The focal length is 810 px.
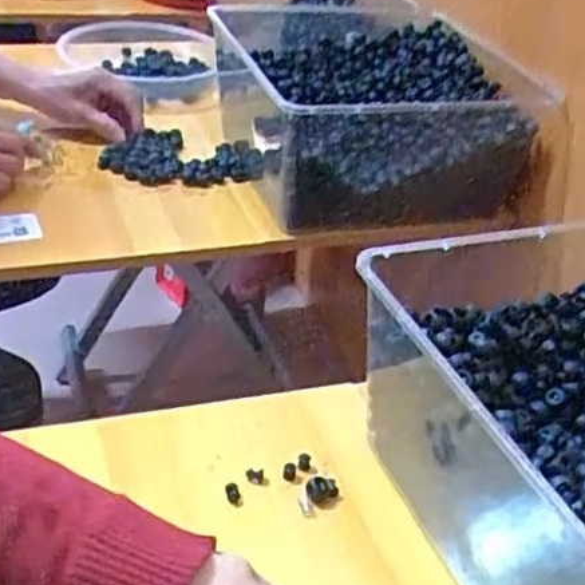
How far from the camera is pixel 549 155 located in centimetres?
85.4

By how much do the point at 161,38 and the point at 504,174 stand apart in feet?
2.144

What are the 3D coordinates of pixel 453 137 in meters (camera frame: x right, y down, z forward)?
(0.165, -0.160, 0.844)

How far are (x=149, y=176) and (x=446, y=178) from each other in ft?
1.055

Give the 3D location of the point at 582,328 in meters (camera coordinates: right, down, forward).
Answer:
(0.207, 0.026, 0.583)

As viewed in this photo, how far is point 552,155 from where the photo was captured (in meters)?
0.854

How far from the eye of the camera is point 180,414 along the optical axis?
0.581m

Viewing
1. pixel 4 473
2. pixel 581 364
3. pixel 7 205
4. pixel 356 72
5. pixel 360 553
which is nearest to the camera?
pixel 4 473

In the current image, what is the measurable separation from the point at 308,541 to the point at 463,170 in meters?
0.484

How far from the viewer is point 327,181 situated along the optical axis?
849 mm

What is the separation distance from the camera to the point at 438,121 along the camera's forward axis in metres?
0.829

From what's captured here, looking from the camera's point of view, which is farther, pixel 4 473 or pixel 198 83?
pixel 198 83

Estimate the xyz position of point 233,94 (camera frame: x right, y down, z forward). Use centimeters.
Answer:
(-7.9, -26.4, 108.1)

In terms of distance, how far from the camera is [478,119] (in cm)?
83.7

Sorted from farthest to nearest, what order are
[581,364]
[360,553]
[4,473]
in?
[581,364], [360,553], [4,473]

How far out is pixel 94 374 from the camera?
1.346 metres

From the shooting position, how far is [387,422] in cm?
58.2

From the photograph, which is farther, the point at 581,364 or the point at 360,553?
the point at 581,364

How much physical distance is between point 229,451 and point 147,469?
5.8 centimetres

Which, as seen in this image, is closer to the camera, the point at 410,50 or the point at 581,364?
the point at 581,364

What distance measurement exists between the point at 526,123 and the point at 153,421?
507 mm

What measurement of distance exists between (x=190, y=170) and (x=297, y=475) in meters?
0.460

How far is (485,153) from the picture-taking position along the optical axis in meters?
0.856
